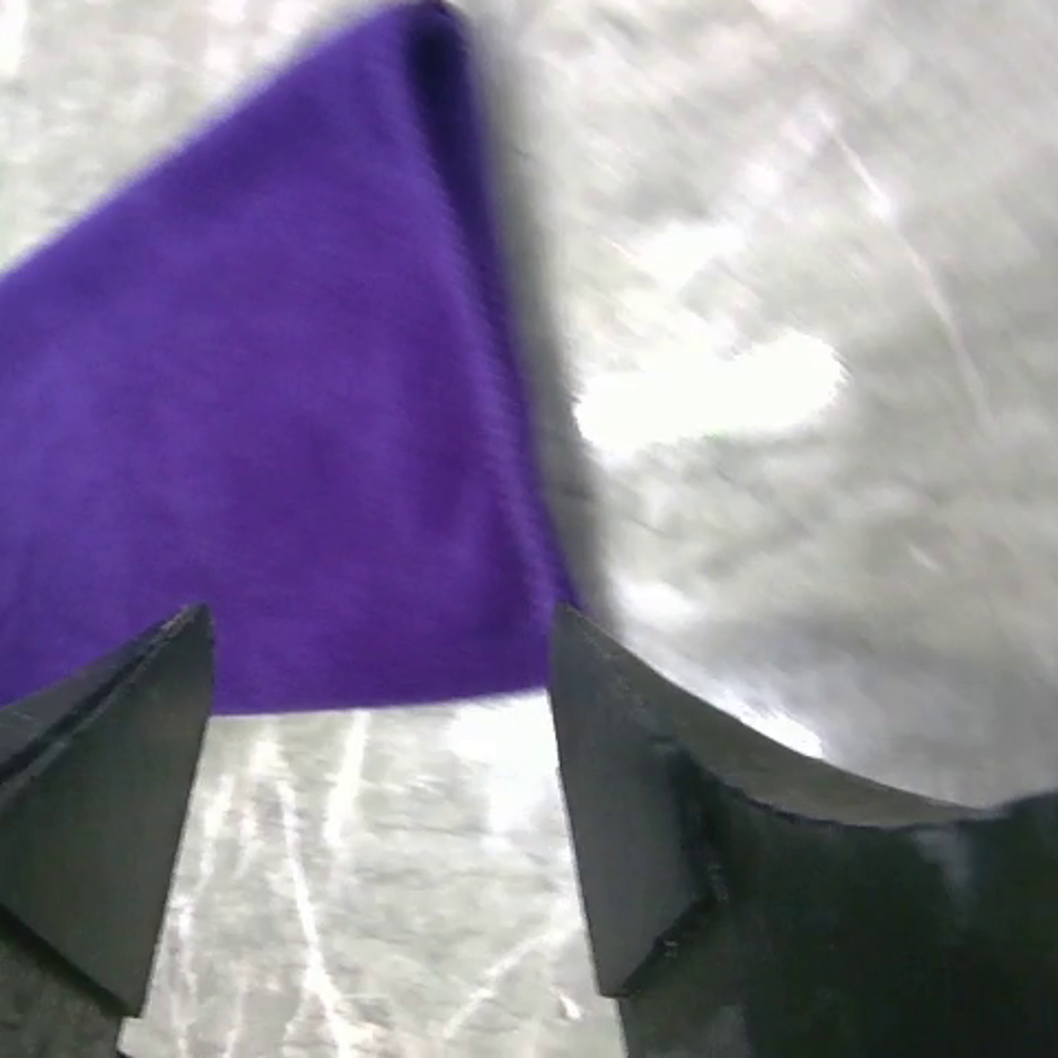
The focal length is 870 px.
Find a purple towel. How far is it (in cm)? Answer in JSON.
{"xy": [241, 397], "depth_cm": 25.6}
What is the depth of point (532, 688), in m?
0.201
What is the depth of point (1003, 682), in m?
0.150
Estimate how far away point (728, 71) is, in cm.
17.5
